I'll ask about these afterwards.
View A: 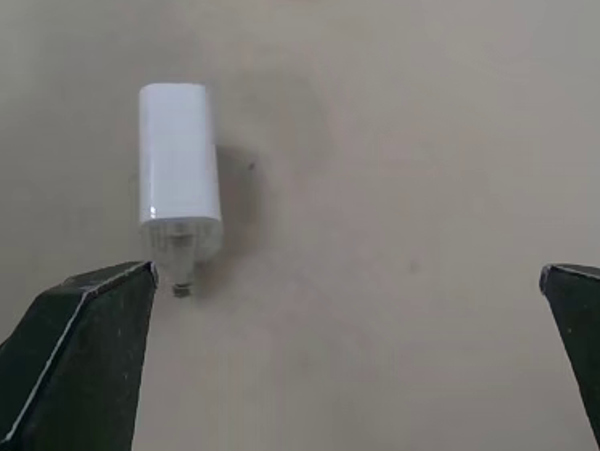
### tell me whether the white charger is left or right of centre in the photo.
left

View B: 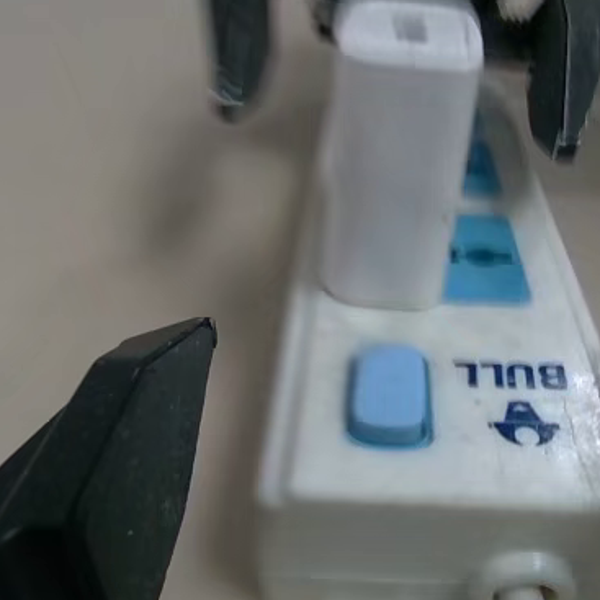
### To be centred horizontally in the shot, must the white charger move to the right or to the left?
left

